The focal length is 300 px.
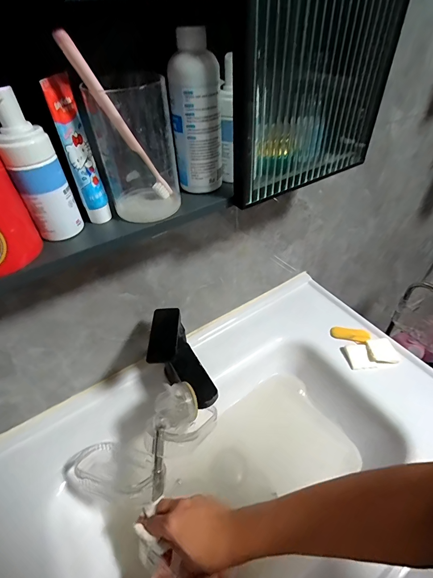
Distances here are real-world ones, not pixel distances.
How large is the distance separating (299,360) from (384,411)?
0.572ft

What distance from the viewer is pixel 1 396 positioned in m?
0.47

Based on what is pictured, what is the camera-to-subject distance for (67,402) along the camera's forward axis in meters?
0.57

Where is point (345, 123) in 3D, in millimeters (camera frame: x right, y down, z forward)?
(179, -228, 419)

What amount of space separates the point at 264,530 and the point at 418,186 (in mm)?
917

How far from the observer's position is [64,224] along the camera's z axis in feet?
1.06

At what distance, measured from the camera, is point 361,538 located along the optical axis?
29.2cm

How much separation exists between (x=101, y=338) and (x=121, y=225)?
0.785 ft

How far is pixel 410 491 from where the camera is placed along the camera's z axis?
26.9cm

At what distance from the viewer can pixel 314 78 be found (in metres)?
0.35

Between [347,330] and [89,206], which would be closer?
[89,206]

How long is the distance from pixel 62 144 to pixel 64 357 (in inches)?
13.43

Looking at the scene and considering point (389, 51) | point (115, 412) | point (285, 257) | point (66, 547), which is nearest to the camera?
point (389, 51)

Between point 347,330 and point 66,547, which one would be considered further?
point 347,330

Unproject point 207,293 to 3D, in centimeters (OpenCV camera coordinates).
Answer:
(-1.8, 0.9, 60.8)

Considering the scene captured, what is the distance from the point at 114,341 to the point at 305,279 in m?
0.47

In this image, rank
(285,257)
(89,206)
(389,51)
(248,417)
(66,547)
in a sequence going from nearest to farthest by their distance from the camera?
(89,206), (389,51), (66,547), (248,417), (285,257)

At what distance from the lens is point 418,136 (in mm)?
733

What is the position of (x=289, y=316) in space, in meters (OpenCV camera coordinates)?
(0.165, 0.063, 0.681)

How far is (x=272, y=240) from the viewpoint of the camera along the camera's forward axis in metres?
0.64

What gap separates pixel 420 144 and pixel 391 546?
33.11 inches

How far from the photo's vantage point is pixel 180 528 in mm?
362

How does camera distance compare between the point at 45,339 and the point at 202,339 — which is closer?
the point at 45,339
